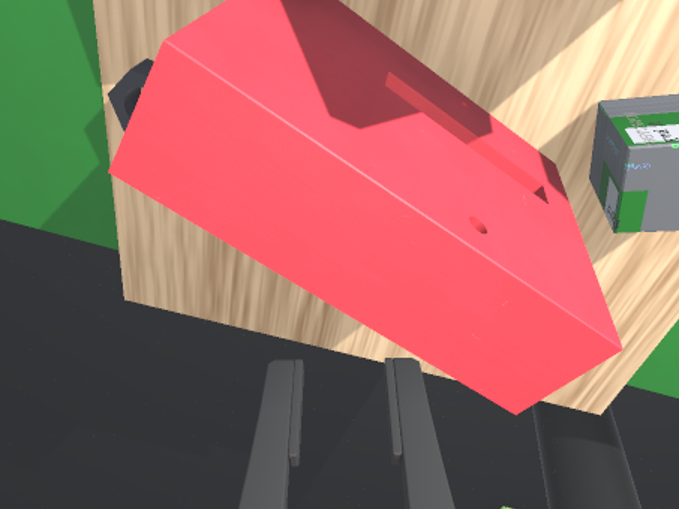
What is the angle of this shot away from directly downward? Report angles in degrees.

38°.

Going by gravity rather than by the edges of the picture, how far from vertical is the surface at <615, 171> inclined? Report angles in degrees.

0°.

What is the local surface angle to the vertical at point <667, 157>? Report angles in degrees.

90°.

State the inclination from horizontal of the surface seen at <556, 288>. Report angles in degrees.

90°.

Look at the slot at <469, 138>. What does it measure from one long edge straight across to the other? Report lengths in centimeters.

1.9 centimeters.

